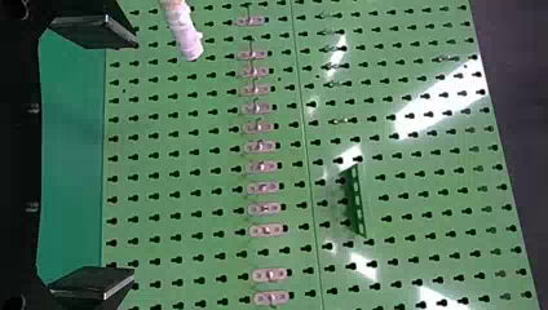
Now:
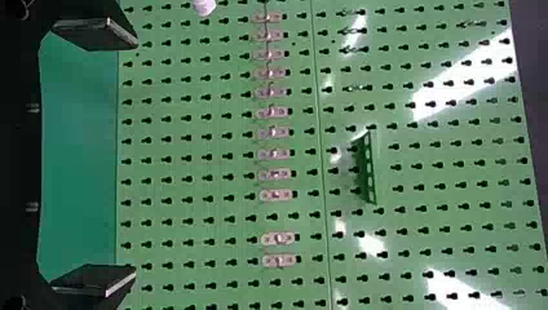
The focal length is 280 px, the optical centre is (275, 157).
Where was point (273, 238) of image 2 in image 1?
[265, 273]
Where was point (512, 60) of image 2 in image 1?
[485, 91]
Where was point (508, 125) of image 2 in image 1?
[486, 154]
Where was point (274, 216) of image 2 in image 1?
[265, 251]
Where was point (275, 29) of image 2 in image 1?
[261, 65]
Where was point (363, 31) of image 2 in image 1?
[346, 66]
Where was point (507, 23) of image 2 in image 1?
[477, 58]
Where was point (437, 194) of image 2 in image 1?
[425, 223]
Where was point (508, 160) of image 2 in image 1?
[489, 187]
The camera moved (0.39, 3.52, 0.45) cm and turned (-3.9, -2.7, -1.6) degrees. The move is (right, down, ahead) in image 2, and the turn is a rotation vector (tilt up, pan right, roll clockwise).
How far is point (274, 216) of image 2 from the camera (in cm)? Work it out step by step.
Same point in image 1: (265, 251)
Lens distortion: small
Corrected for the turn = (265, 251) rotated by (3.9, 2.7, 1.6) degrees = (276, 230)
Parallax in y = 230 - 216 = 14 px
Pixels from centre = 230 - 157 = 73 px
Depth = (focal length * move down - pixels from centre * move ahead) / parallax = (280 * 3.52 - 73 * 0.45) / 14 = (985.6 - 32.85) / 14 = 952.75 / 14 = 68.1 cm
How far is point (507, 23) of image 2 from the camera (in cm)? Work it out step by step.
Same point in image 1: (477, 58)
Lens distortion: small
Corrected for the turn = (477, 58) rotated by (3.9, 2.7, 1.6) degrees = (507, 38)
Parallax in y = 38 - 23 = 15 px
Pixels from centre = 38 - 157 = -119 px
Depth = (focal length * move down - pixels from centre * move ahead) / parallax = (280 * 3.52 - (-119) * 0.45) / 15 = (985.6 - (-53.55)) / 15 = 1039.15 / 15 = 69.3 cm
